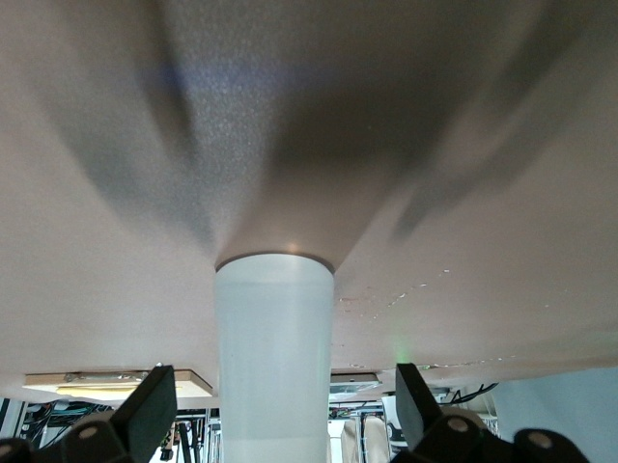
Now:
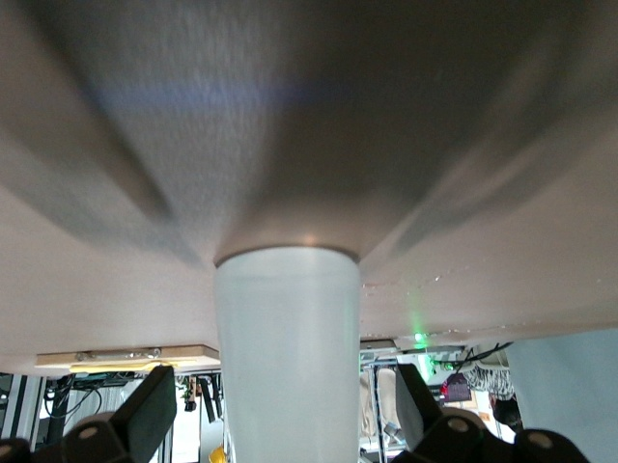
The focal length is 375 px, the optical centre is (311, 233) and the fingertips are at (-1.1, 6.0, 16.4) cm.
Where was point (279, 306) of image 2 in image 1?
[267, 314]
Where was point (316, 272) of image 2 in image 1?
[298, 280]
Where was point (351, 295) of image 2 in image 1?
[327, 307]
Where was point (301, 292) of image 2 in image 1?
[285, 301]
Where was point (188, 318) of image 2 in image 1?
[183, 331]
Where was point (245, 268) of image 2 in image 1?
[241, 273]
